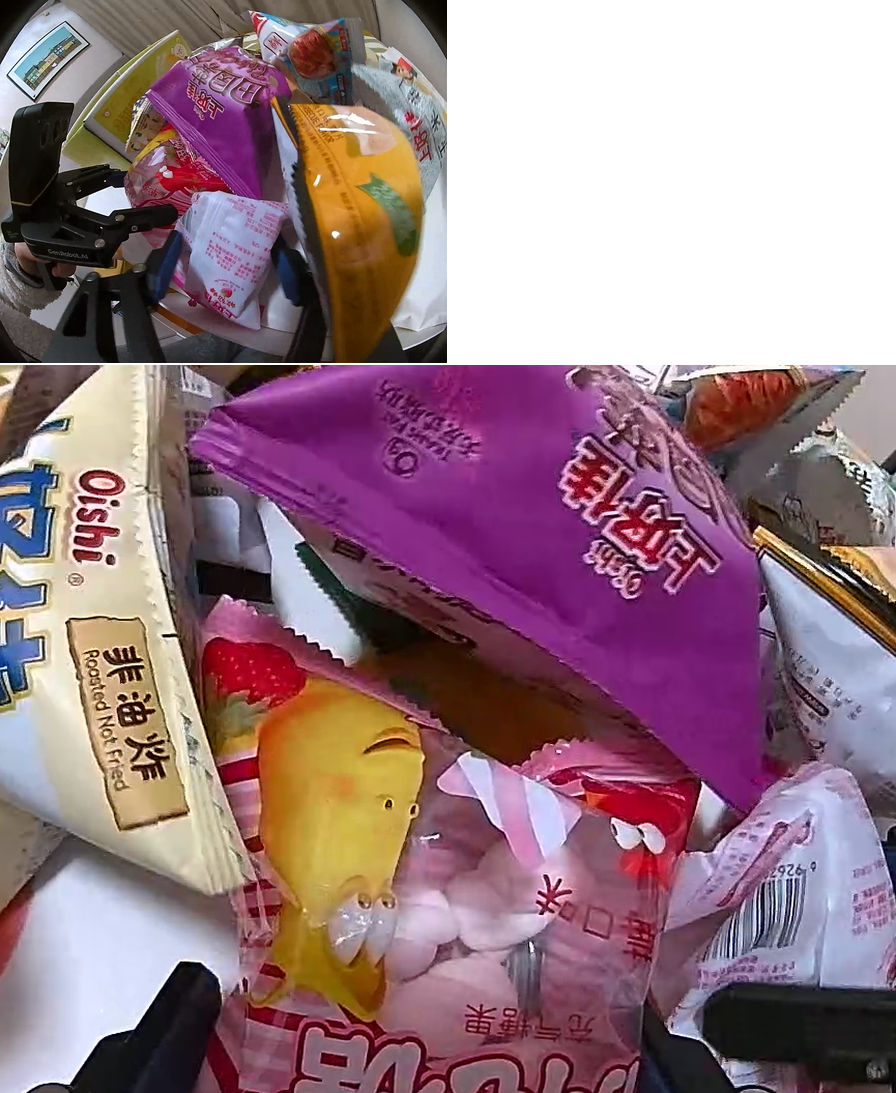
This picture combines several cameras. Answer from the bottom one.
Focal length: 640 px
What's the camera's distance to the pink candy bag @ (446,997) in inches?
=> Roughly 3.5 inches from the viewpoint.
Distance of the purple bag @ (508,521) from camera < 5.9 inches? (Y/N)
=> Y.
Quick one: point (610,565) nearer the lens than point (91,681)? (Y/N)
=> N.
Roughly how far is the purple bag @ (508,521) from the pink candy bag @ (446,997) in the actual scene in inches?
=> Roughly 3.1 inches.
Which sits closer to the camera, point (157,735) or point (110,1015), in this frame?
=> Point (157,735) is in front.
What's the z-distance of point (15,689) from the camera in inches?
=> Somewhere near 3.4 inches.
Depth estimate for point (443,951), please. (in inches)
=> Point (443,951) sits about 3.5 inches away.
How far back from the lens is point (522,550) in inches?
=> I'd say 4.4 inches.
